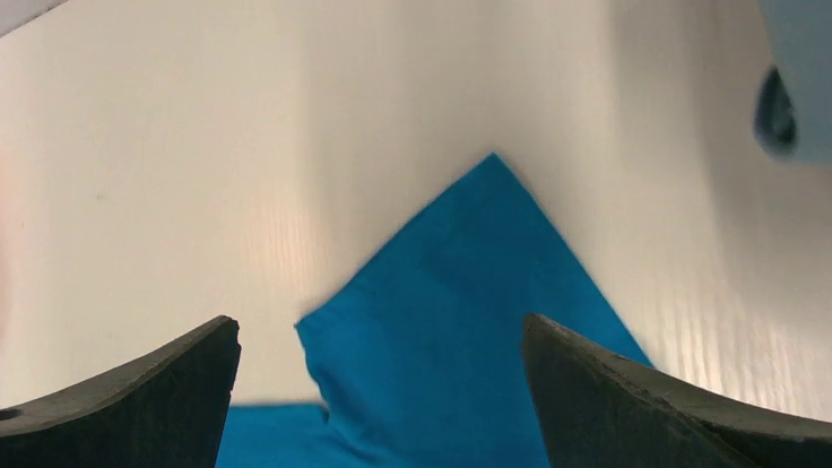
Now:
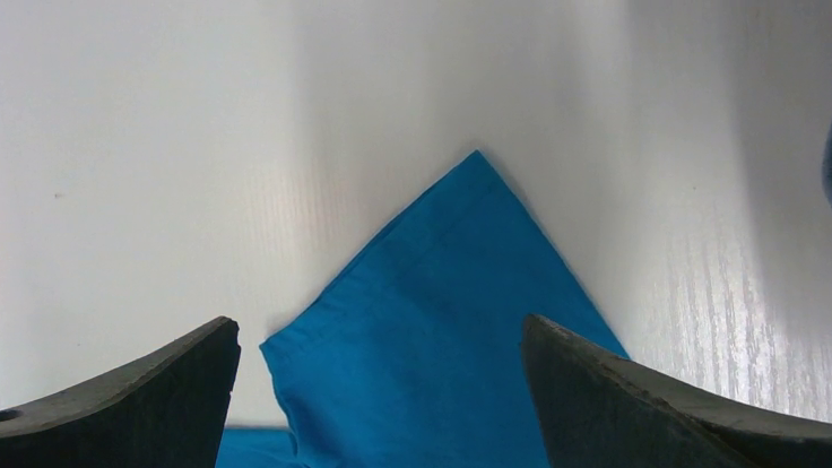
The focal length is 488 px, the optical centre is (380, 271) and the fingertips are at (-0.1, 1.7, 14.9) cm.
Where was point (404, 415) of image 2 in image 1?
[426, 382]
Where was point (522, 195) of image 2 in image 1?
[533, 191]
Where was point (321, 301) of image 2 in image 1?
[354, 282]
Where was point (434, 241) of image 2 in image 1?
[457, 229]
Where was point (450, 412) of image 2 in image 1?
[468, 378]
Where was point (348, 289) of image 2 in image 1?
[379, 271]
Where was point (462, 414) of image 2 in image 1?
[479, 379]
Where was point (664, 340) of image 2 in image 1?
[661, 325]
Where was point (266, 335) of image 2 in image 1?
[300, 315]
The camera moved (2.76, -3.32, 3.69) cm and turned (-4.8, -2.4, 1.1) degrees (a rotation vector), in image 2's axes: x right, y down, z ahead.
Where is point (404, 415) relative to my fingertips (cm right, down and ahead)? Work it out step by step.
Match in image 1: (426, 382)
Lens distortion: small
Corrected for the turn = (426, 382) rotated by (4.8, 2.4, -1.1) degrees = (448, 339)
Parallax in y = 339 - 415 = -76 px
Pixels from centre = 339 - 271 = 68 px
Depth = (focal length × move down - pixels from centre × move ahead) / parallax = (488 × (-3.32) - 68 × 3.69) / (-76) = (-1620.16 - 250.92) / (-76) = -1871.08 / (-76) = 24.6 cm
Right of the camera = (x - centre x) × depth / focal length = (404 - 380) × 24.6 / 488 = 1.2 cm
Down from the camera = (y - centre y) × depth / focal length = (415 - 271) × 24.6 / 488 = 7.3 cm
From the fingertips = (right, down, depth) - fingertips = (1.2, 7.3, 24.6) - (-0.1, 1.7, 14.9) = (1.3, 5.6, 9.7) cm
Between the fingers? no
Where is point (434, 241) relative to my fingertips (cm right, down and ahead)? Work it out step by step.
Match in image 1: (457, 229)
Lens distortion: small
Corrected for the turn = (457, 229) rotated by (4.8, 2.4, -1.1) degrees = (478, 185)
Parallax in y = 185 - 241 = -56 px
Pixels from centre = 185 - 271 = -86 px
Depth = (focal length × move down - pixels from centre × move ahead) / parallax = (488 × (-3.32) - (-86) × 3.69) / (-56) = (-1620.16 - (-317.34)) / (-56) = -1302.82 / (-56) = 23.3 cm
Right of the camera = (x - centre x) × depth / focal length = (434 - 380) × 23.3 / 488 = 2.6 cm
Down from the camera = (y - centre y) × depth / focal length = (241 - 271) × 23.3 / 488 = -1.4 cm
From the fingertips = (right, down, depth) - fingertips = (2.6, -1.4, 23.3) - (-0.1, 1.7, 14.9) = (2.7, -3.1, 8.4) cm
Between the fingers? no
